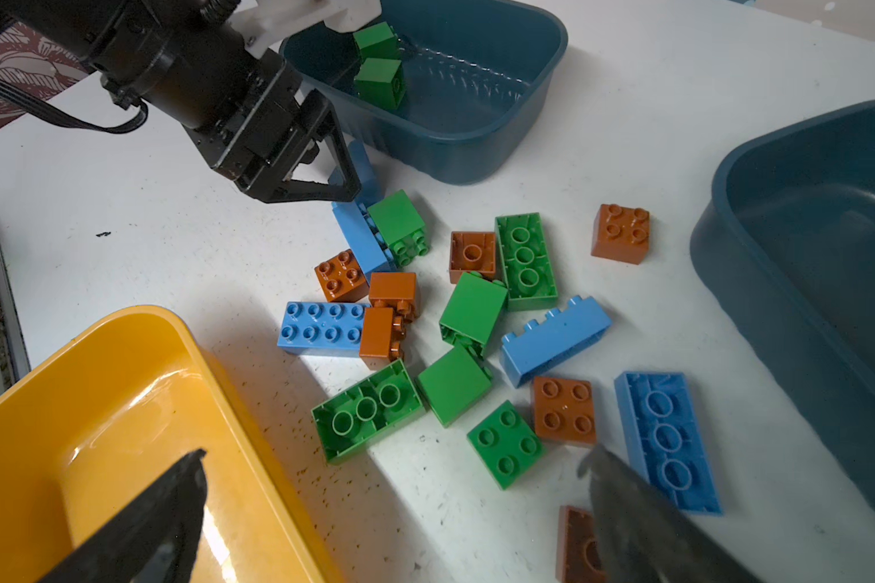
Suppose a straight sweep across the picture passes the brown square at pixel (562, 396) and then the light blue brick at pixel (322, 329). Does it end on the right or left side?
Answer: left
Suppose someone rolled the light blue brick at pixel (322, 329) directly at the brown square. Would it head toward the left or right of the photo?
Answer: right
